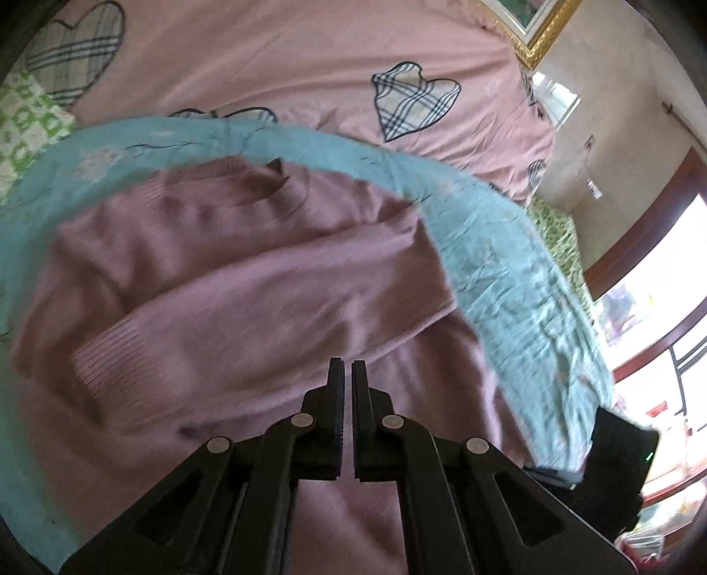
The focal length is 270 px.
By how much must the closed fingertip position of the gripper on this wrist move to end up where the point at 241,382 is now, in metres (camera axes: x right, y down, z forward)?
(-0.082, 0.034, 0.063)

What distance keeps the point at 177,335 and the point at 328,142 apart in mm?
357

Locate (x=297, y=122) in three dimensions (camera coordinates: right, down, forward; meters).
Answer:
(-0.083, -0.284, 0.379)

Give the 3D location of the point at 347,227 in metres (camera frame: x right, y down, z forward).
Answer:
(0.000, -0.080, 0.314)

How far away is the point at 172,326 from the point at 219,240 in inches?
3.82

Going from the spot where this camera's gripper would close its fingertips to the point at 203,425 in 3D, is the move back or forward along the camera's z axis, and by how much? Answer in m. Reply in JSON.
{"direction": "forward", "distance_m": 0.033}

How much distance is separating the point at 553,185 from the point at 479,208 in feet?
3.55

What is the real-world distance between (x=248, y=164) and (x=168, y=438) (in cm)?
27.7

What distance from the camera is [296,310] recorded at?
0.803 feet

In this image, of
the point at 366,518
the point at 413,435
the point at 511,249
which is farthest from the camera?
the point at 511,249

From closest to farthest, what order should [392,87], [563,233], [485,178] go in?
[392,87]
[485,178]
[563,233]

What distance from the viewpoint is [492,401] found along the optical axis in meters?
0.27

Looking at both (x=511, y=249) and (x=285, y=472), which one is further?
(x=511, y=249)

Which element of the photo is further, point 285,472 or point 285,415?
point 285,415

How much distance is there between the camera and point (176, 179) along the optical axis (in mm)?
235

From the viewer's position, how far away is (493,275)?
0.43m

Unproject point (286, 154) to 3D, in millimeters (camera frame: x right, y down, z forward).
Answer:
(-83, -194, 333)

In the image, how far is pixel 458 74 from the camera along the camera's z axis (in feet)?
1.20

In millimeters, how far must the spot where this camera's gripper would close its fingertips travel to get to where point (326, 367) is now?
106

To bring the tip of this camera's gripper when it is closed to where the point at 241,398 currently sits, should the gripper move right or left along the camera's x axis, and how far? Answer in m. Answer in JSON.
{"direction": "left", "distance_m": 0.082}

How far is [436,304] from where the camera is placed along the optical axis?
30.6cm

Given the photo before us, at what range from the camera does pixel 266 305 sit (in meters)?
0.23

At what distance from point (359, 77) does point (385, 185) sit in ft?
0.64

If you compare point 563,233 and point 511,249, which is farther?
point 563,233

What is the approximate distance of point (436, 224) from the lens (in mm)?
419

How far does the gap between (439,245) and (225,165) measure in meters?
0.32

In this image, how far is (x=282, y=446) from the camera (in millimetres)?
65
